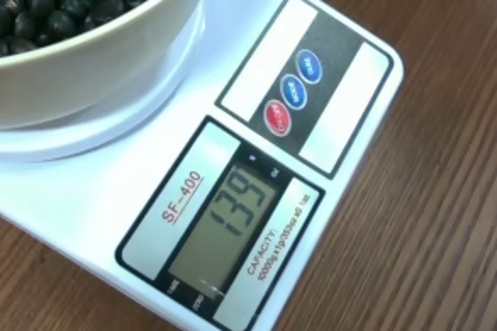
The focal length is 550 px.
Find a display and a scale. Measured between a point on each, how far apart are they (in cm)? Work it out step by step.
Display: pixel (207, 257), depth ≈ 20.3 cm
Scale: pixel (180, 185), depth ≈ 20.8 cm
Difference across the image ≈ 2.8 cm
Depth difference = 20.8 - 20.3 = 0.5 cm
Total distance = sqrt(difference across the image^2 + depth difference^2) = sqrt(2.8^2 + 0.5^2) = 2.8 cm
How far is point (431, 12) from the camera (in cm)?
27.3
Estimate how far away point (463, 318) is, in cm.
22.5
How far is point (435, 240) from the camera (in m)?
0.235
